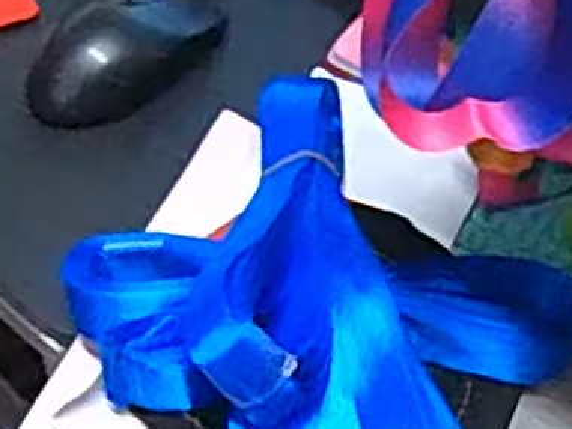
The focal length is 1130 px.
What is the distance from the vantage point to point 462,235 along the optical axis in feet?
1.672

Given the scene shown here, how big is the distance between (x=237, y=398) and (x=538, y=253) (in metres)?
0.177

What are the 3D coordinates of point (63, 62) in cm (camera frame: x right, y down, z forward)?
(-10.8, -7.3, 56.3)

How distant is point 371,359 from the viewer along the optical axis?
0.431 metres

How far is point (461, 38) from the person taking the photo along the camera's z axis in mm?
364

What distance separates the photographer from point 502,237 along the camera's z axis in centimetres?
51.0

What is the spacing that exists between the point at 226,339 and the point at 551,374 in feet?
0.504

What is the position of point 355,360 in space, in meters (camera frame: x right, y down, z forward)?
(0.027, 0.056, 0.429)

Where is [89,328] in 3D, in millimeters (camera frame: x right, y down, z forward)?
(-79, 46, 455)

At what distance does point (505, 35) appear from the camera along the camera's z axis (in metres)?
0.368

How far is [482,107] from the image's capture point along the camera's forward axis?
364 mm

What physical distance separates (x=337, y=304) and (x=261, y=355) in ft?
0.181

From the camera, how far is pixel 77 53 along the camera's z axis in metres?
0.566

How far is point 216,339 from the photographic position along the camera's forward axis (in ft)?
1.307

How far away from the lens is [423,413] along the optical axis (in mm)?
440
